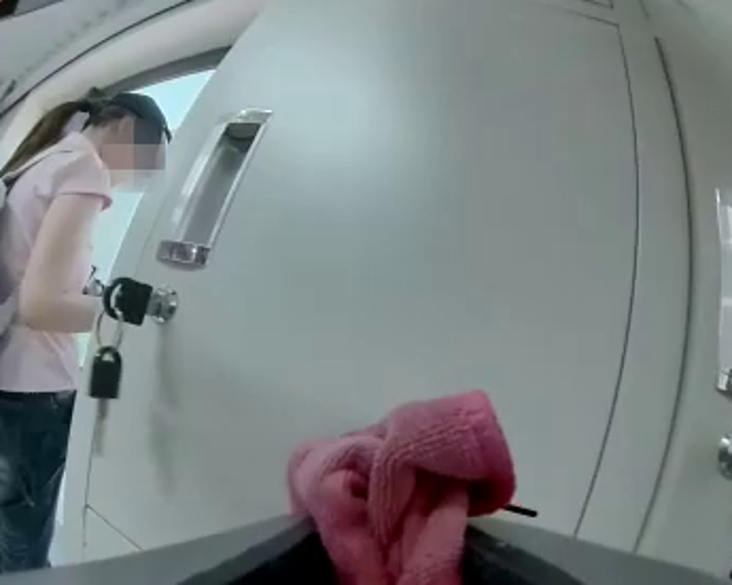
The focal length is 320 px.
**Question:** What distance separates the pale grey locker door at 425,227 from the camera (centimetres)?
**Answer:** ~14.3 centimeters.

**Question:** What distance separates the point at 429,272 from the camera (centimetres)?
**Answer:** ~13.6 centimeters.

**Question:** What distance separates the crumpled pink cloth at 404,511 from the camera (centimetres)?
**Answer:** ~7.3 centimeters.

**Question:** What distance separates the recessed handle at 215,189 from the camera (centimetres)?
**Answer:** ~18.2 centimeters.

**Question:** What distance separates the point at 425,471 from the camera (centimetres)?
**Answer:** ~7.7 centimeters.

**Question:** What distance separates the point at 671,376 from the camera (centimetres)?
**Answer:** ~10.0 centimeters.

**Question:** Does the gap between the lens and the point at 622,128 exceed 7 centimeters?
**Answer:** Yes.

**Question:** Can you measure the crumpled pink cloth at 404,511 to the pale grey locker door at 425,227 (centimetres)?
**Answer:** ~11.4 centimeters.

